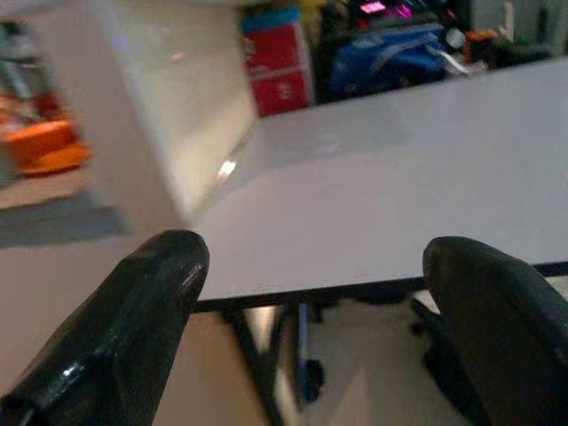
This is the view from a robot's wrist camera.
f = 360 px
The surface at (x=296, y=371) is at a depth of 0.864 m.
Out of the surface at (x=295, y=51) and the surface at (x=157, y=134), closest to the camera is the surface at (x=157, y=134).
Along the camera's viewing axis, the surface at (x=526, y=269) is 0.072 m out.
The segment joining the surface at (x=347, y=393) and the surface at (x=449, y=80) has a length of 0.851 m.
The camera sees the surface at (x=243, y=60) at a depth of 0.925 m.
